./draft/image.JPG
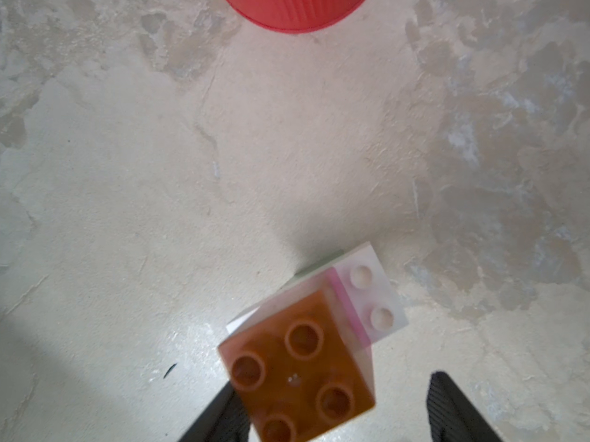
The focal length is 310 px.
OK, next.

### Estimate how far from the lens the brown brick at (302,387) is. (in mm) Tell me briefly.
The camera is 85 mm from the brown brick at (302,387).

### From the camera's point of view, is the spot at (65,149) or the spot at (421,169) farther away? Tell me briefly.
The more distant is the spot at (65,149).

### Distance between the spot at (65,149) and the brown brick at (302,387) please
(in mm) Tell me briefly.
Close to 206 mm.

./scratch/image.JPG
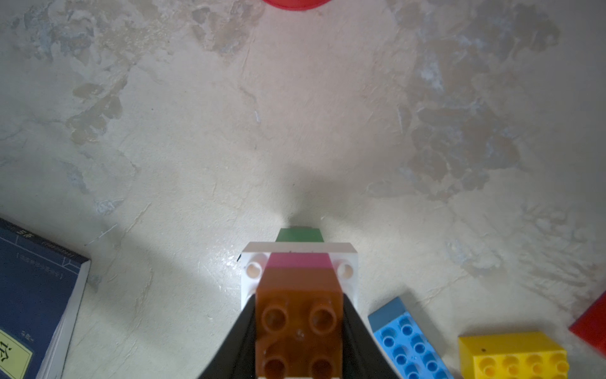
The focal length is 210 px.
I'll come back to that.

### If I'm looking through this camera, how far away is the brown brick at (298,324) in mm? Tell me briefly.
Around 84 mm.

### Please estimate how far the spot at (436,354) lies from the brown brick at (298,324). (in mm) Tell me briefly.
About 150 mm apart.

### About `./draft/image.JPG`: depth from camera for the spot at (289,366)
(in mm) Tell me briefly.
I'd say 85 mm.

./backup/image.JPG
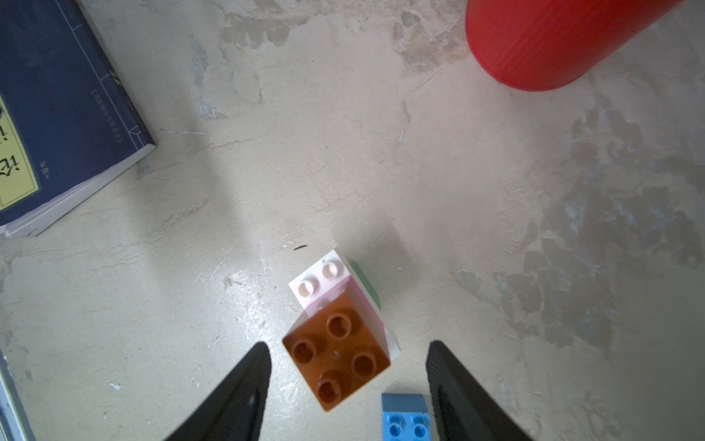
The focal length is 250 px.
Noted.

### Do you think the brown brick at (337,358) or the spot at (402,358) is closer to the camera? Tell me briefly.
The brown brick at (337,358) is closer.

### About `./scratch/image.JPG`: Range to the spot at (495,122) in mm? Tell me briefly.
164 mm.

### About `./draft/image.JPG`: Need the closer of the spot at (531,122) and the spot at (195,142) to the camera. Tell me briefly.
the spot at (531,122)

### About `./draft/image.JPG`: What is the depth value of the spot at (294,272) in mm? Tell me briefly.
I'd estimate 183 mm.

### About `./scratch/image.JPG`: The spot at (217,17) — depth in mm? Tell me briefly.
It's roughly 176 mm from the lens.

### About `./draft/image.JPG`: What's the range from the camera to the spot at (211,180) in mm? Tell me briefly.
It's roughly 193 mm from the lens.

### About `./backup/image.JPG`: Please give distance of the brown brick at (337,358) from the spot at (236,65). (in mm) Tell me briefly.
I get 223 mm.

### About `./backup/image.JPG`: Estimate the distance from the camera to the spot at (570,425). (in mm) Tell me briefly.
180 mm, roughly.

